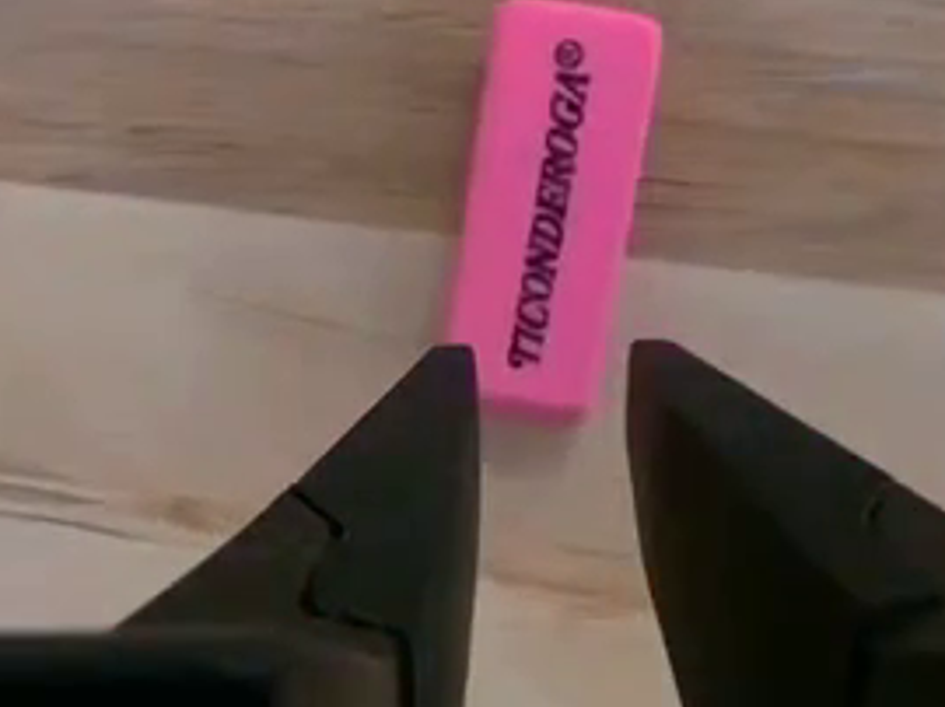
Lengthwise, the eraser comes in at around 5.4 cm.
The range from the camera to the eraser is 14.7 cm.
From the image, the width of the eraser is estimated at 2.2 cm.
